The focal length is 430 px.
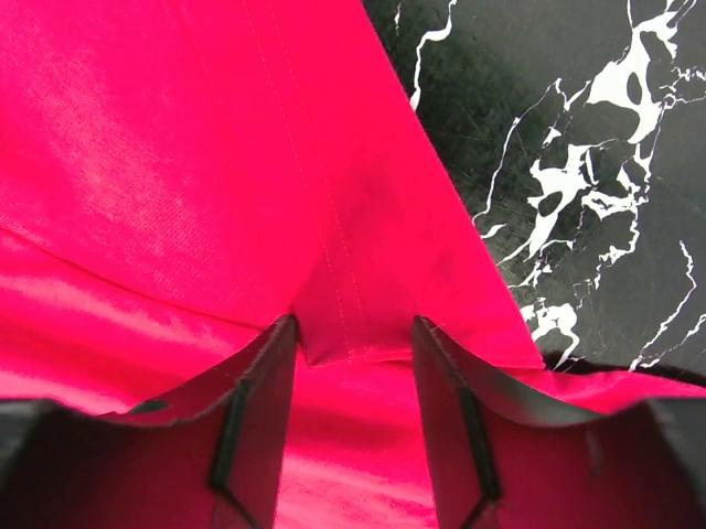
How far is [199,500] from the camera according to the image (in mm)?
63

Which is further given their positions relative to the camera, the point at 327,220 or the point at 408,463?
the point at 408,463

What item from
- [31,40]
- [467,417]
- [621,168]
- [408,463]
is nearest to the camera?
[467,417]

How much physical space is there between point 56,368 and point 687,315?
0.23 meters

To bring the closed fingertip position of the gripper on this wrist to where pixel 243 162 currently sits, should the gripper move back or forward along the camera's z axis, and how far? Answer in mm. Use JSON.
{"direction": "back", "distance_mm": 19}

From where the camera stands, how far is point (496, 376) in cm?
9.2

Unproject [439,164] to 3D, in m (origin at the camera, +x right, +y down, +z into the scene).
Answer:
(0.026, -0.033, 0.135)

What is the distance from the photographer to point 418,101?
13.2cm

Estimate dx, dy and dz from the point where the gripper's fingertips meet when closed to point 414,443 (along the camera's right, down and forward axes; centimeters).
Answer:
(2.4, 4.9, 2.0)

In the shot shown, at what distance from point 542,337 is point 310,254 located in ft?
0.31

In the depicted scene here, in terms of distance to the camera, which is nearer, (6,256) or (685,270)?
(6,256)

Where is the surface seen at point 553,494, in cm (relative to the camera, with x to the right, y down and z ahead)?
(2.3, 2.7, 5.0)

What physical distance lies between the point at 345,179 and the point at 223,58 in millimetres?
48

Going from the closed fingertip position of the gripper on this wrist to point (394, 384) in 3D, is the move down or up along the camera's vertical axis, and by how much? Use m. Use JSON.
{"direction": "down", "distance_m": 0.024}

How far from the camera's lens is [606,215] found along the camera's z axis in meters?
0.15

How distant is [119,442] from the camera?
0.04 m

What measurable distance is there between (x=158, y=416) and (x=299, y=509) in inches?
5.51

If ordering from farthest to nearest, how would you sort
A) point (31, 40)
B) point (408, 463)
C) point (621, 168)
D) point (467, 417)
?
1. point (408, 463)
2. point (621, 168)
3. point (31, 40)
4. point (467, 417)

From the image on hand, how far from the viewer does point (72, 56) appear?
117 mm

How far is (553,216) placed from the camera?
0.485 ft

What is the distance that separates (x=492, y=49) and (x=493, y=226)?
2.17 inches

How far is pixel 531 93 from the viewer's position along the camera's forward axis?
0.13 meters

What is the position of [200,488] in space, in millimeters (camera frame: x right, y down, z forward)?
(-22, 31, 61)

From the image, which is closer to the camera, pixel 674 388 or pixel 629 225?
pixel 629 225

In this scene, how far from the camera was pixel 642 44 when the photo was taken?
131 mm

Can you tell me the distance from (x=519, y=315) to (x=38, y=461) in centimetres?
14.4

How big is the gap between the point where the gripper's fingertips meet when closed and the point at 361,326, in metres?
0.004
